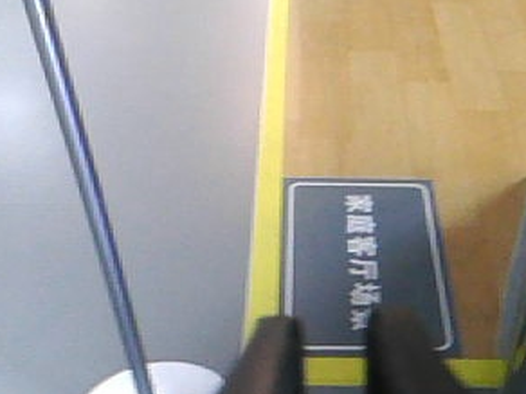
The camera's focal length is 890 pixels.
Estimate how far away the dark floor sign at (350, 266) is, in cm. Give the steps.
True span ≈ 28.5 cm
Edge pixels: (285, 266), (444, 266)
Span in the image = 444 − 285 = 159 px
Depth = focal length × true span ÷ span in the image = 890 × 28.5 ÷ 159 = 159.5 cm
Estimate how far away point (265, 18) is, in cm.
224.8
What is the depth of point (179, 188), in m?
1.737
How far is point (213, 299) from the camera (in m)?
1.520
